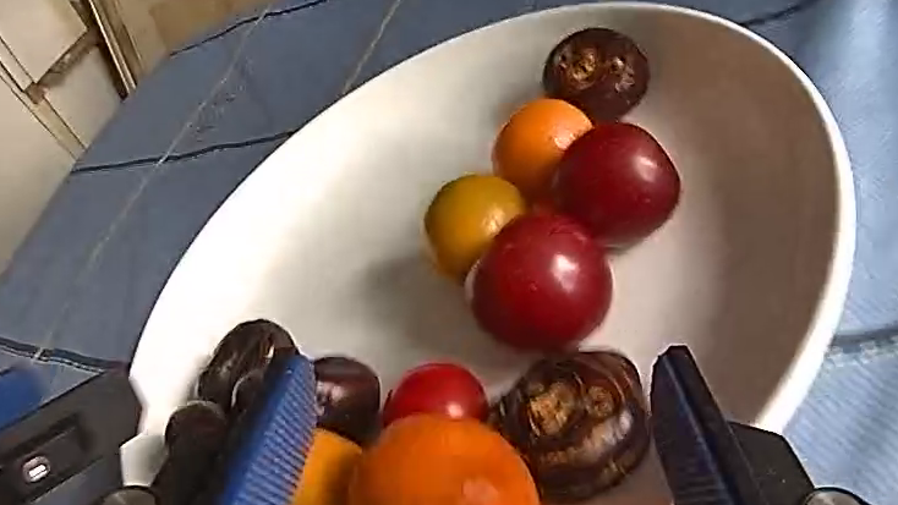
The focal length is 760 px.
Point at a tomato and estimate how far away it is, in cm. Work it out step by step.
Location: (430, 390)
Edges: (389, 395), (485, 389)
Span in pixels = √((485 − 389)² + (395 − 389)²) = 96 px
Physical span ≈ 2.6 cm
Distance = focal length × physical span / span in pixels = 760 × 2.6 / 96 = 20.6 cm
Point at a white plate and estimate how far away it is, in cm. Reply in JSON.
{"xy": [313, 247], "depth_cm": 31.3}
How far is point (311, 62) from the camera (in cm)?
48.8
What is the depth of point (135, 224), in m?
0.436
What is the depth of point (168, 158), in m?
0.487
